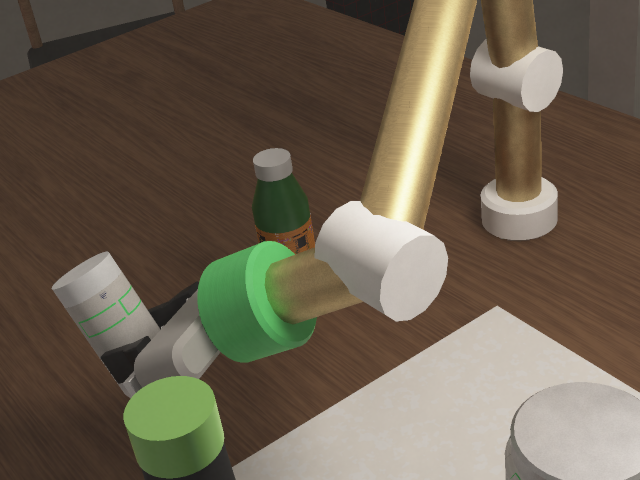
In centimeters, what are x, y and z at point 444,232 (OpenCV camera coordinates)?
(11.5, -0.7, 92.5)

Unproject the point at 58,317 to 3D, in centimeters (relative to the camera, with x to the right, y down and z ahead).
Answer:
(-23.3, 6.9, 89.3)

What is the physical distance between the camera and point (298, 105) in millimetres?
1185

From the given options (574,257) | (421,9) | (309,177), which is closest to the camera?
(421,9)

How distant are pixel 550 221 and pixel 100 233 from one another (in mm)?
439

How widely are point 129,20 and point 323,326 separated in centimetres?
337.7

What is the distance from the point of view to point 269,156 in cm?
79.5

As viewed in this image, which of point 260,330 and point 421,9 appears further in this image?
point 421,9

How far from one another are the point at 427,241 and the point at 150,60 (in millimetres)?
894

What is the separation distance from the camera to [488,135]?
106.6cm

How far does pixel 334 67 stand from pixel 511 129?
454 millimetres

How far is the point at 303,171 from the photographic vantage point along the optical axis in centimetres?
105.3

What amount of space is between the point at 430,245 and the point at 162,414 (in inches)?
10.18

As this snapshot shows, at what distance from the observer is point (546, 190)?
89.7 centimetres

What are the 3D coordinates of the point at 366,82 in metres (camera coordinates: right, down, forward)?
(0.056, -0.190, 1.213)

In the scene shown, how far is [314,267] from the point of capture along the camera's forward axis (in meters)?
0.57

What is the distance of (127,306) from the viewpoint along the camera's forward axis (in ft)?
2.17

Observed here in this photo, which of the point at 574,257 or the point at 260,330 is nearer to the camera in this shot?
the point at 260,330

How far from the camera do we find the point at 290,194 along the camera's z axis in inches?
31.35

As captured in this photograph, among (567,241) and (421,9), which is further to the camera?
(567,241)

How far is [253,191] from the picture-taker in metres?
1.03

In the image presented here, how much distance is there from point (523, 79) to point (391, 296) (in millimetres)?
328

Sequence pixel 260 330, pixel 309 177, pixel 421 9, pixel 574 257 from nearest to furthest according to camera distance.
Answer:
1. pixel 260 330
2. pixel 421 9
3. pixel 574 257
4. pixel 309 177
